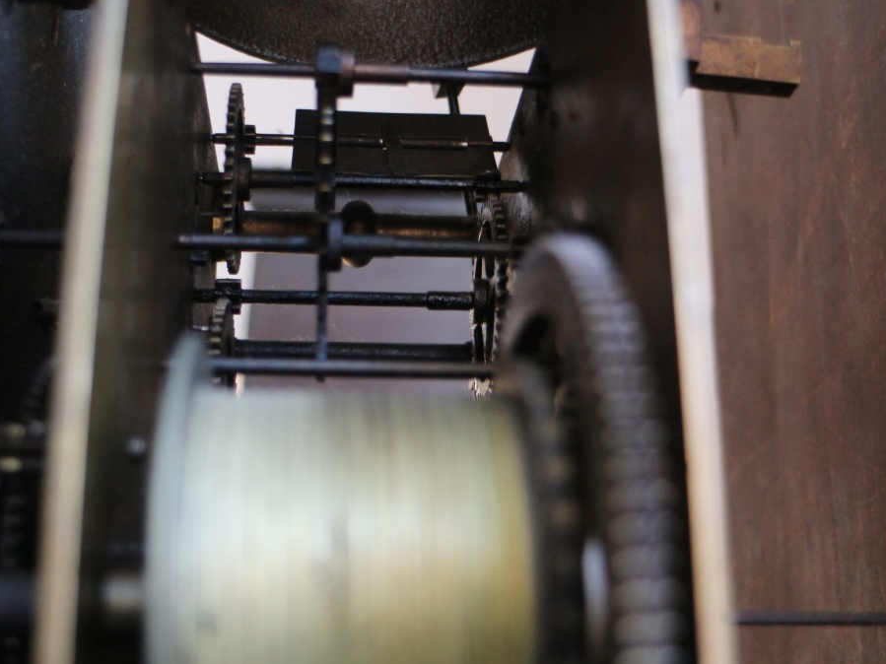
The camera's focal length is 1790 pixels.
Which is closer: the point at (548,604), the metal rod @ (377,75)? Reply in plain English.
The point at (548,604), I think.
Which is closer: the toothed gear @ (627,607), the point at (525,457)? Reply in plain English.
The toothed gear @ (627,607), I think.
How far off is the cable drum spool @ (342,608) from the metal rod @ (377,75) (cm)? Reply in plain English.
roughly 10.1 cm
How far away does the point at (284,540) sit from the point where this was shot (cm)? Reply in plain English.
The point at (284,540) sits about 22.8 cm away.
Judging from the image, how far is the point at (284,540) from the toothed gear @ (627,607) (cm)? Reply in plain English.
Estimated: 4.6 cm.
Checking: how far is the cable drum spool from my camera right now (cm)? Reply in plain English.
That's 22.7 cm.
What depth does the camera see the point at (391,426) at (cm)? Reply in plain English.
About 24.6 cm.
